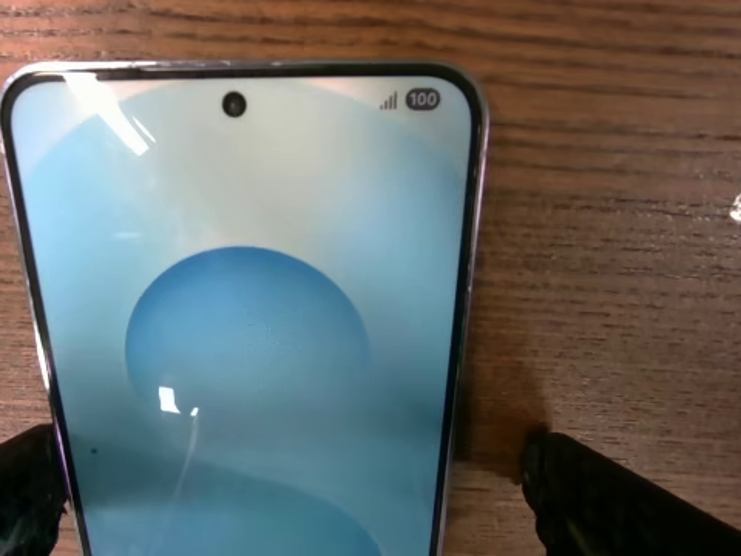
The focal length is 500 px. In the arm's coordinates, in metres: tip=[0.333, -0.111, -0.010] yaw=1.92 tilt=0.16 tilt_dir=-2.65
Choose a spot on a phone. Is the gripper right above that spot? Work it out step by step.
Phone: pixel (247, 193)
Going straight down, the gripper lands at: (300, 456)
Gap right in the picture ≈ -0.008 m
Gap up in the picture ≈ 0.051 m
Picture right, in the arm's axes = (cos(yaw), sin(yaw)) = (cos(1.92), sin(1.92)) = (-0.342, 0.940)
Picture up, in the arm's axes = (-sin(yaw), cos(yaw)) = (-0.940, -0.342)
Move = gap right * picture right + gap up * picture up = -0.008 * (-0.342, 0.940) + 0.051 * (-0.940, -0.342) = (-0.045, -0.025) m
Goal = tip + move = (0.333, -0.111) + (-0.045, -0.025) = (0.288, -0.136) m
Distance to move = sqrt((-0.045)^2 + (-0.025)^2) = 0.051 m
Lined up (within 0.02 m)? 0.051 >= 0.02, so no
